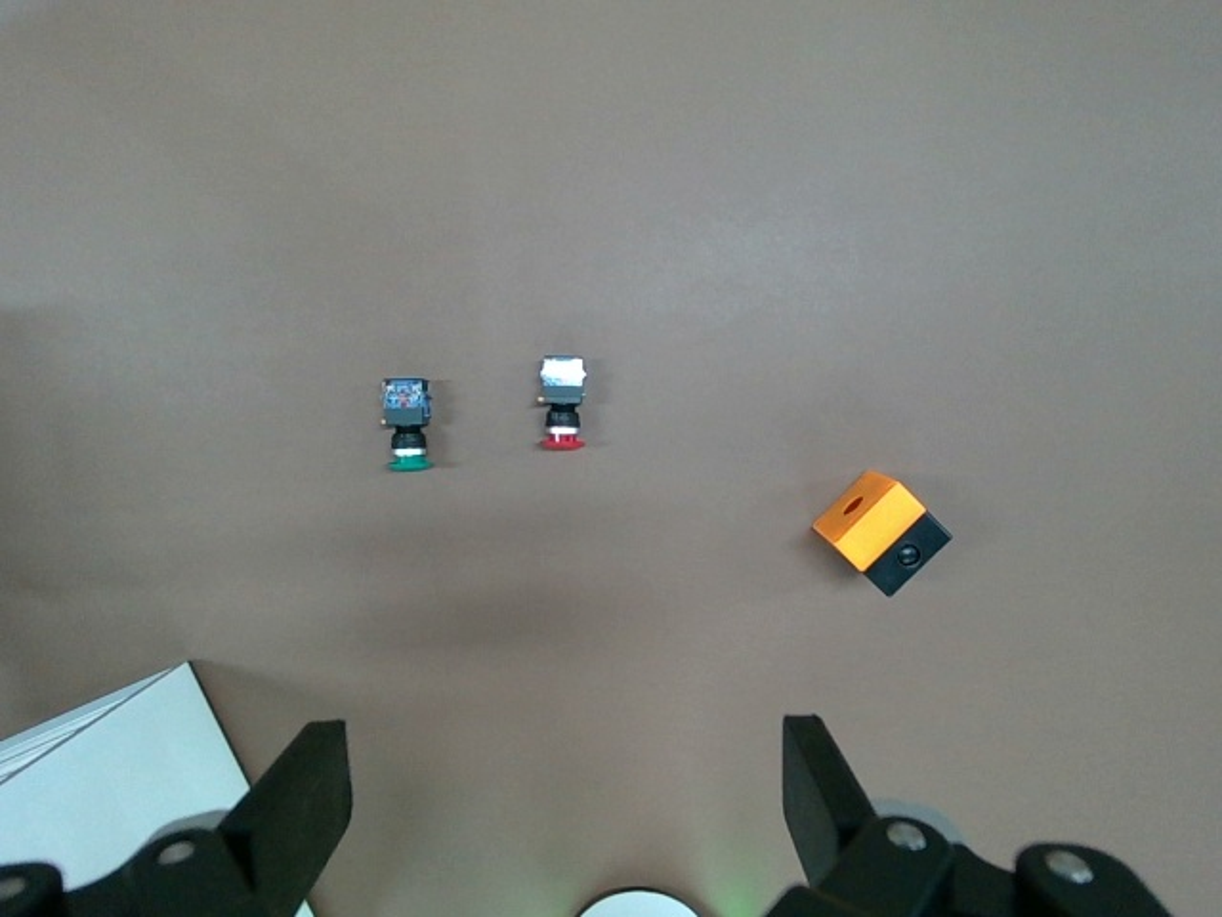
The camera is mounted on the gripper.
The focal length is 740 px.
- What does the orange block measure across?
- 7.1 centimeters
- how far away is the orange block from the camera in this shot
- 58.5 centimeters
